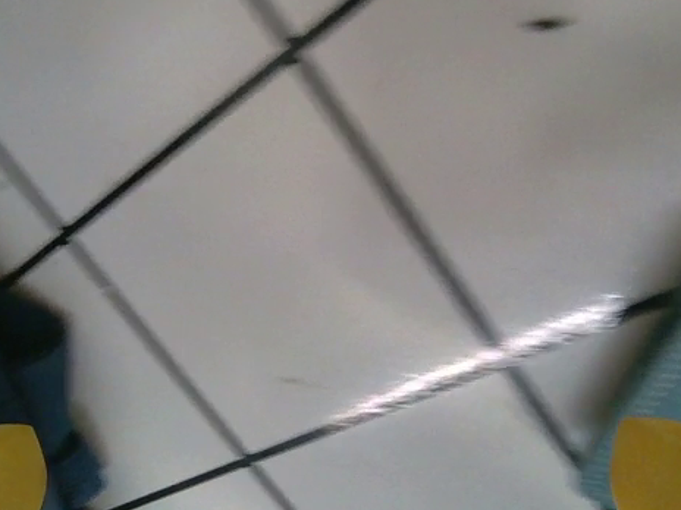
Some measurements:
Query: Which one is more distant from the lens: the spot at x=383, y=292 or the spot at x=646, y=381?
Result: spot at x=383, y=292
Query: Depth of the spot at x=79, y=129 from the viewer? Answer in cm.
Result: 16.5
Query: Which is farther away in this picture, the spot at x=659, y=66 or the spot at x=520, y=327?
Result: spot at x=520, y=327
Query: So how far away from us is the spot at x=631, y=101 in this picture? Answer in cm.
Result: 12.8
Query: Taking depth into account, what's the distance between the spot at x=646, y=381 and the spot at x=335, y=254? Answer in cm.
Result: 8.2
